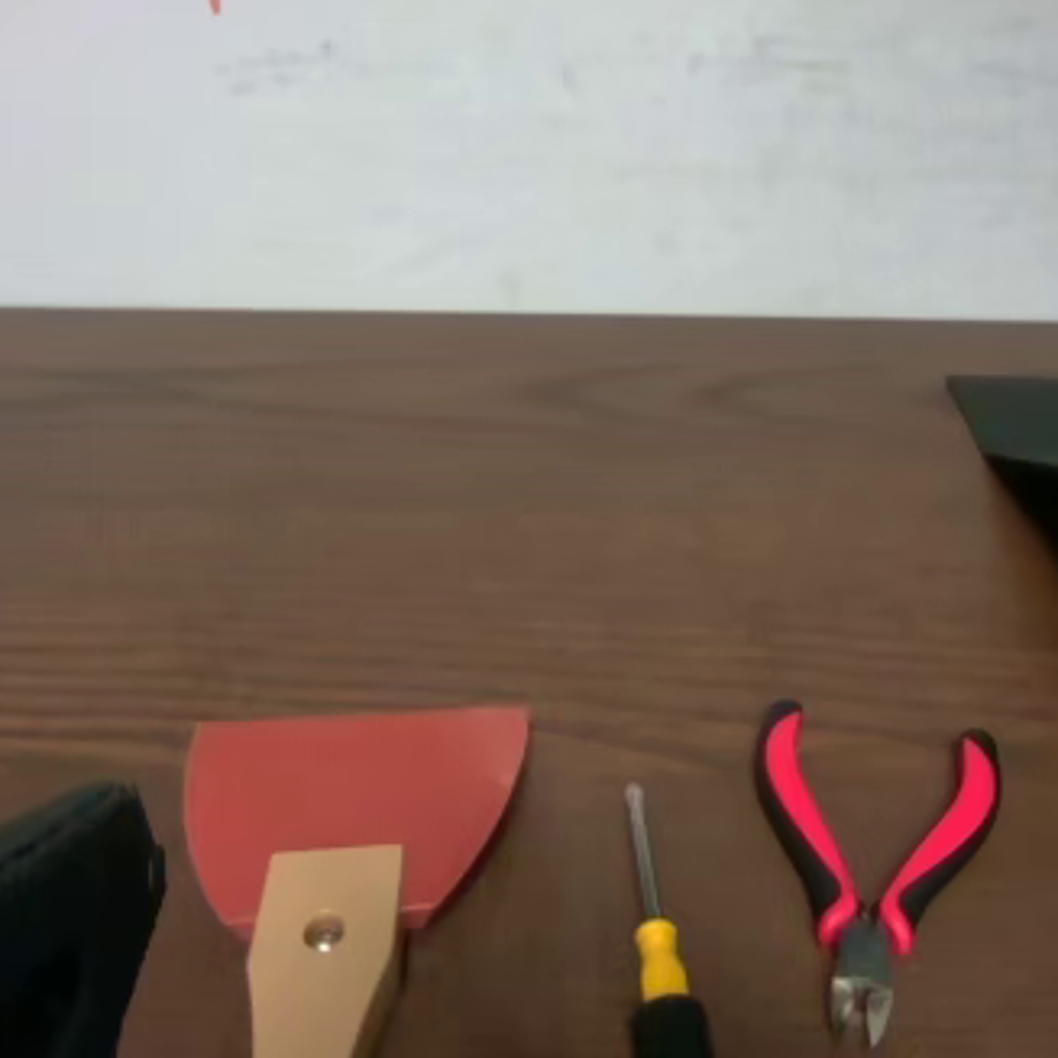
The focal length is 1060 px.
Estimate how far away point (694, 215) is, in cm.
63.6
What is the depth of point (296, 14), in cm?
58.4
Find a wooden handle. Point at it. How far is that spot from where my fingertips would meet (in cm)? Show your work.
Where the fingertips would meet: at (665, 849), depth ≈ 9.5 cm
Wooden handle: at (325, 939), depth ≈ 25.7 cm
Forward = object depth − fingertip depth = 25.7 − 9.5 = 16.2 cm
Right of the fingertips ≈ -8.5 cm
Down from the fingertips ≈ 8.0 cm
Straight-line distance = √(forward² + right² + down²) = √(16.2² + (-8.5)² + 8.0²) = 20.0 cm
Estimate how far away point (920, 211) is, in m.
0.64
